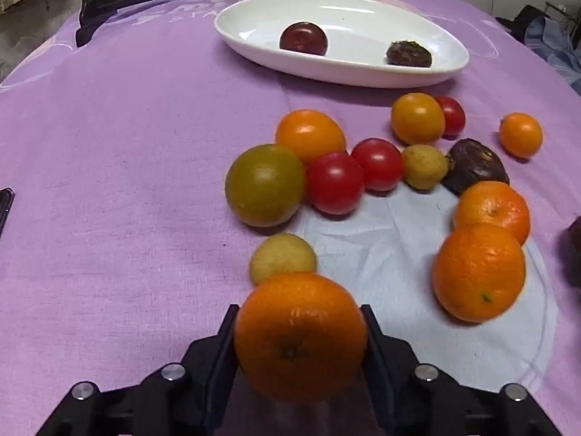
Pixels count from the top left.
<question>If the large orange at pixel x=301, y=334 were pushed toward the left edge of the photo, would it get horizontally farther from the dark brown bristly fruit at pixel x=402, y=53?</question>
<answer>Yes.</answer>
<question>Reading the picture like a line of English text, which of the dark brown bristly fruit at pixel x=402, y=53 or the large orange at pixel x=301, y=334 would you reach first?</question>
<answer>The large orange.</answer>
